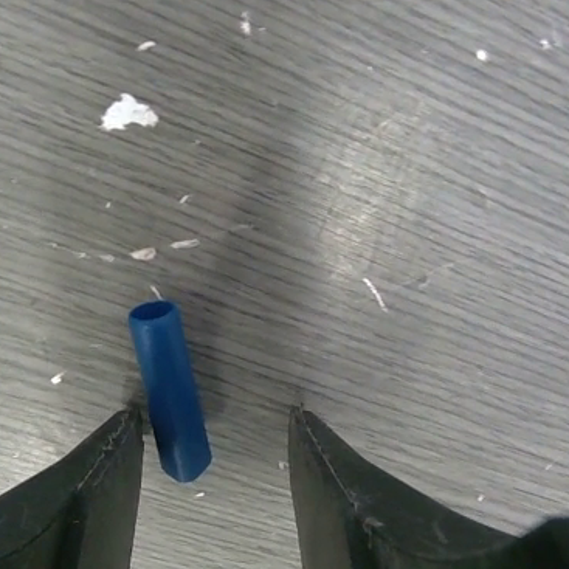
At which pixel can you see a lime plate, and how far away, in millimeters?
I can't answer that: there isn't a lime plate in the photo.
